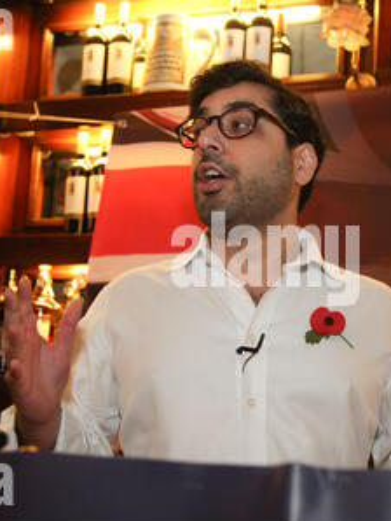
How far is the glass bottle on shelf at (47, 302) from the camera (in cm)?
297.3
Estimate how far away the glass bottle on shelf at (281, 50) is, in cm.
282.4
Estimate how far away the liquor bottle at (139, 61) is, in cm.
304.1
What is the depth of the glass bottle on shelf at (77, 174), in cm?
292.2
